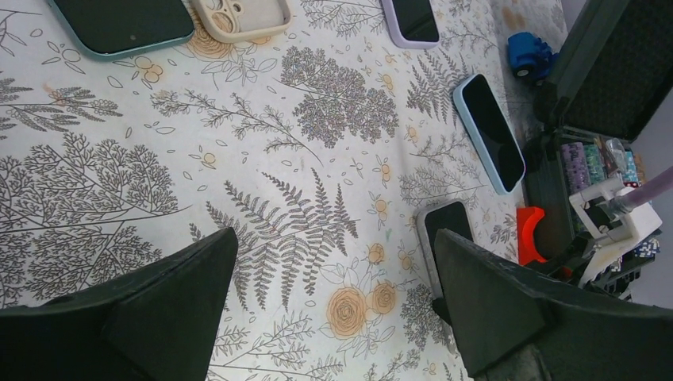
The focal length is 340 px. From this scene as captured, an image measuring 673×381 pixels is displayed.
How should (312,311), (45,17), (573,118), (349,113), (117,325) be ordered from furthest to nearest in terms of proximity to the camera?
(573,118)
(349,113)
(312,311)
(45,17)
(117,325)

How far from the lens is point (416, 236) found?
33.7 centimetres

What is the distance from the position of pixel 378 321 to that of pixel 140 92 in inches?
9.83

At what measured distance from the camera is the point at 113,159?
0.655ft

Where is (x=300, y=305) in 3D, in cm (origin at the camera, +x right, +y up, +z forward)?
(-2.8, -8.3, 25.4)

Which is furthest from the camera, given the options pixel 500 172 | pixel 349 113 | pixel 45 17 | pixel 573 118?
pixel 573 118

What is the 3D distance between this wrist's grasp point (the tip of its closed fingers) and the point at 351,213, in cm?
14.6

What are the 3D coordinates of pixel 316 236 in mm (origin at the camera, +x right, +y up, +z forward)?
(-17, -34, 271)

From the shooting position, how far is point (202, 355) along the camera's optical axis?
0.114 m

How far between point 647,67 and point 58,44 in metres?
0.745

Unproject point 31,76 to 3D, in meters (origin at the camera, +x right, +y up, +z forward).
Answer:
(-0.167, 0.064, 0.184)

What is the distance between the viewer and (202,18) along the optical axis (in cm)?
24.1

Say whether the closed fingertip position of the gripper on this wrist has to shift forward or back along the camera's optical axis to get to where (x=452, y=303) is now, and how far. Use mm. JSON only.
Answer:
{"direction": "back", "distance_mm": 24}

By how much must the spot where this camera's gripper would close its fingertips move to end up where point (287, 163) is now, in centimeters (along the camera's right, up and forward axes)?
(-3.7, 4.2, 11.7)

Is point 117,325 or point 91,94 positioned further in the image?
point 91,94

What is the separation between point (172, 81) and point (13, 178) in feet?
0.336

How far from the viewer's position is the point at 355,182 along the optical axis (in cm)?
30.3

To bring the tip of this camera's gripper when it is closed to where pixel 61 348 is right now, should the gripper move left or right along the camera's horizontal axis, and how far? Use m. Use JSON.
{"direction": "left", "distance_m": 0.044}

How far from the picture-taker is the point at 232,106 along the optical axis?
24.7 cm

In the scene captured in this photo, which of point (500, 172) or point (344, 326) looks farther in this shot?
point (500, 172)

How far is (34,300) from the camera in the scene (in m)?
0.171

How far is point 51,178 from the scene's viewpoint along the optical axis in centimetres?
18.2

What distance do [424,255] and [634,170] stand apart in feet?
1.571

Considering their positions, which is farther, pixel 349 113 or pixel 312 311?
pixel 349 113

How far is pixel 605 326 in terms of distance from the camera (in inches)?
2.09

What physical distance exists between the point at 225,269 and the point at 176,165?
0.113 m

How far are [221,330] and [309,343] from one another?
0.223ft
